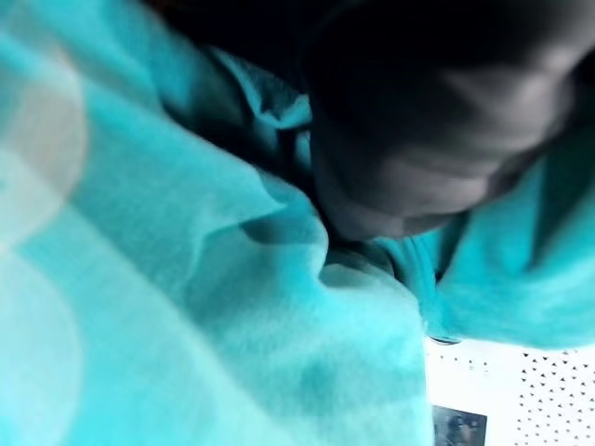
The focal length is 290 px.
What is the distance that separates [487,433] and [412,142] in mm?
440

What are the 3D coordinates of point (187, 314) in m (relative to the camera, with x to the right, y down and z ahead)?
(-0.025, 0.016, 0.062)

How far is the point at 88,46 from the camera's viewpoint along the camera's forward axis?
6.1 cm

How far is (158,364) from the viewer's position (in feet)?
0.18

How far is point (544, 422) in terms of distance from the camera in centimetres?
33.0

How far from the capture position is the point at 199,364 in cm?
6.0

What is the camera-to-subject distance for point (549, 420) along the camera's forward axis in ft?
1.08

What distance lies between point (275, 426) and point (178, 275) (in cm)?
4.0

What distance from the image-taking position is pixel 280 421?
0.218 ft

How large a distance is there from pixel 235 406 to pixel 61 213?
0.05 meters

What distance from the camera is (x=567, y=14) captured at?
3.5 centimetres

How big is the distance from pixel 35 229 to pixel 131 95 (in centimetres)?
3.5

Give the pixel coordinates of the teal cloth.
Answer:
(232, 307)

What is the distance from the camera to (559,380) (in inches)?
12.80

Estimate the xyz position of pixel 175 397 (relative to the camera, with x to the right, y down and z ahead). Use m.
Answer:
(-0.024, 0.030, 0.055)
